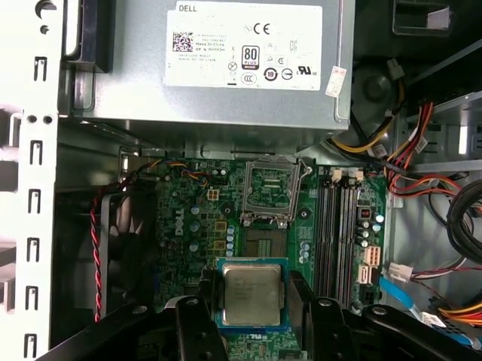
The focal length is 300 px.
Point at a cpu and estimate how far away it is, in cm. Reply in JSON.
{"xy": [250, 297], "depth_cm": 15.4}
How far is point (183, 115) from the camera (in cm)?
14.9
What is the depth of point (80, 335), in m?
0.086
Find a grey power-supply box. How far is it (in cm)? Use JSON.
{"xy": [227, 68], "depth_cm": 14.9}
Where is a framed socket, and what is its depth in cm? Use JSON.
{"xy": [271, 192], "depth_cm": 29.2}
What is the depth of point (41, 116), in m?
0.133
